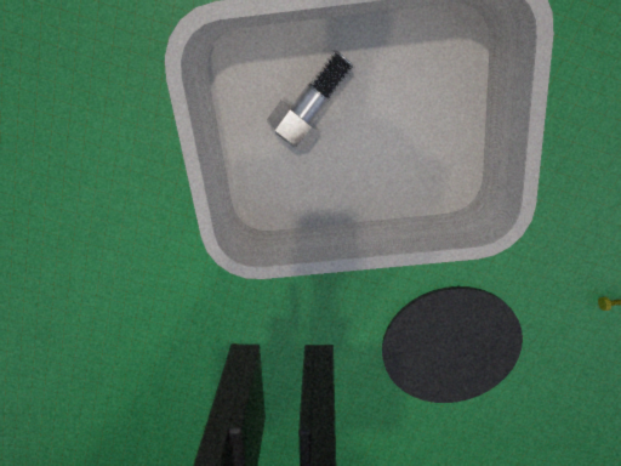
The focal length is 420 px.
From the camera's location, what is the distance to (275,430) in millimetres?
350

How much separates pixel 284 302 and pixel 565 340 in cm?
21.2

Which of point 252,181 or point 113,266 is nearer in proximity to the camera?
point 252,181

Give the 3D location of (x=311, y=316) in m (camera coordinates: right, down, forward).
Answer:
(0.000, 0.061, 0.307)

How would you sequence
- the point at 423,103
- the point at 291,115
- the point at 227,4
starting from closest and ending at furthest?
the point at 227,4 < the point at 291,115 < the point at 423,103

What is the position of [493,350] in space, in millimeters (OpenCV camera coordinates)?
(136, 87, 314)

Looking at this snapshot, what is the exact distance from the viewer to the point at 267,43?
0.236 m

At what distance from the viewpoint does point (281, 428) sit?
1.146 feet

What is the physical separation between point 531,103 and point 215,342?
10.05 inches

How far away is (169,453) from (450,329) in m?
0.257

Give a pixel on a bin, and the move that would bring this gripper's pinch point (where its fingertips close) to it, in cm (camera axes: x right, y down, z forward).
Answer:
[386,138], offset (5.2, -9.3, 15.4)

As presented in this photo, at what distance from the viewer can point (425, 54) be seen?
0.238 metres

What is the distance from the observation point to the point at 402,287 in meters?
0.298

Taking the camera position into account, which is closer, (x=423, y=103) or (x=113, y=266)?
(x=423, y=103)

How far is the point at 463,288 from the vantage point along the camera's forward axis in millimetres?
295

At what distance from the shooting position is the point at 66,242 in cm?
28.6

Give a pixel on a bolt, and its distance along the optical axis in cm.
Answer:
(308, 104), 22.9 cm

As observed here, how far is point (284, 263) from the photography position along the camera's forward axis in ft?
0.755

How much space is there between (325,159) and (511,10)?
0.397 feet

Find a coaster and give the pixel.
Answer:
(451, 345)
